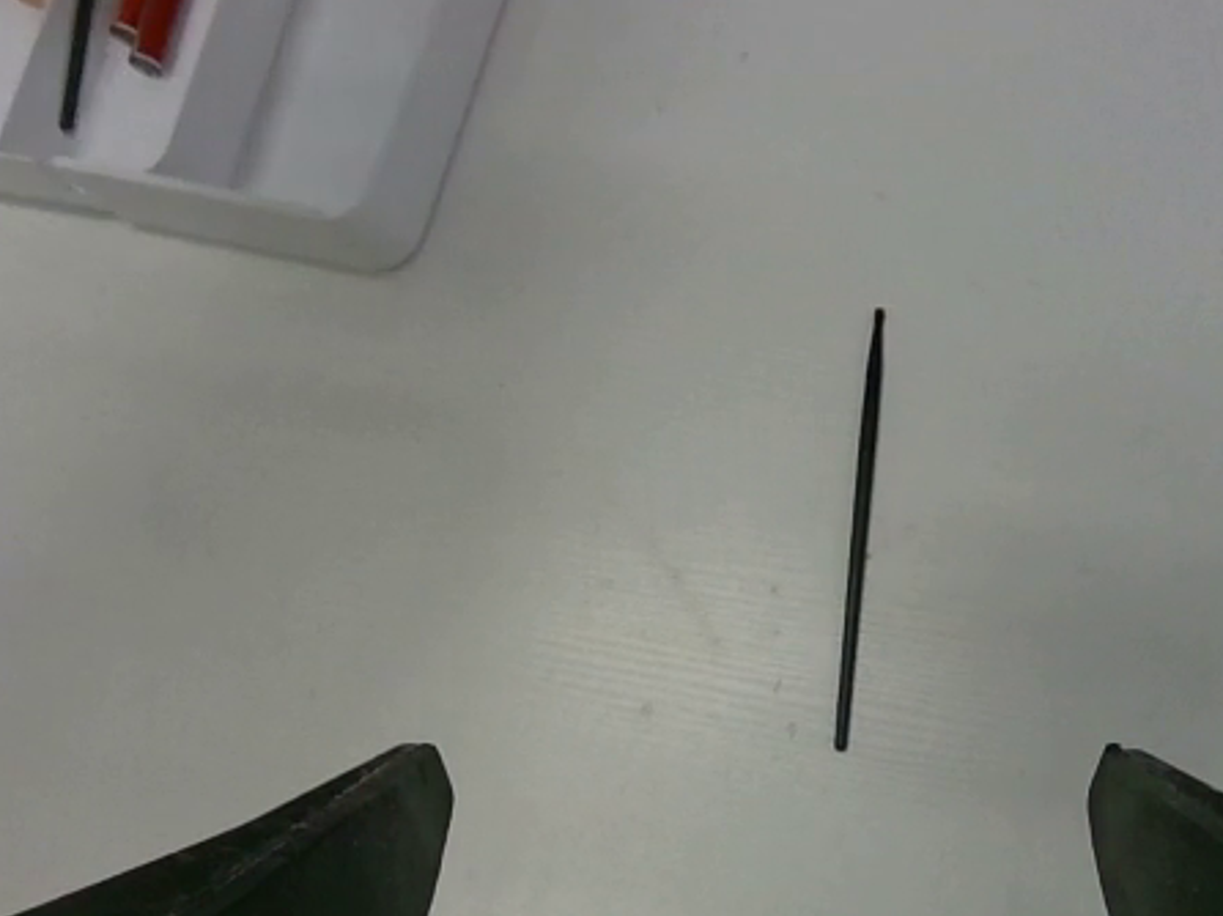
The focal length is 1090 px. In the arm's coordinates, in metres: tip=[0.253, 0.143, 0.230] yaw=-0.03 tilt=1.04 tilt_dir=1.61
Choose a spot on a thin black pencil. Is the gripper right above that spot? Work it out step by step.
Thin black pencil: at (876, 346)
Going straight down, the gripper lands at: (852, 796)
Offset right in the image: about 0.011 m
Offset up in the image: about 0.162 m
Image right, in the arm's axes = (cos(yaw), sin(yaw)) = (cos(-0.03), sin(-0.03)) = (1.000, -0.030)
Image up, in the arm's axes = (-sin(yaw), cos(yaw)) = (0.030, 1.000)
Move = offset right * image right + offset up * image up = 0.011 * (1.000, -0.030) + 0.162 * (0.030, 1.000) = (0.016, 0.162) m
Target = tip + move = (0.253, 0.143) + (0.016, 0.162) = (0.269, 0.305) m
Distance to move = sqrt(0.016^2 + 0.162^2) = 0.163 m
Lined up (within 0.02 m)? 0.163 >= 0.02, so no
